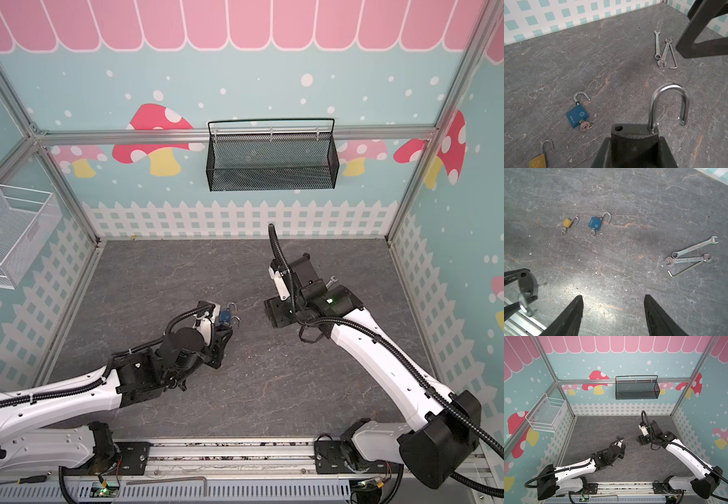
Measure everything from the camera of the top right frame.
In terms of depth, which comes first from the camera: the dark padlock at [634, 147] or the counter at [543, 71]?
the dark padlock
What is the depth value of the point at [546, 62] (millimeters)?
It's about 429 mm away.
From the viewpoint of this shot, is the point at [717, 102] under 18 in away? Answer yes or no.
yes
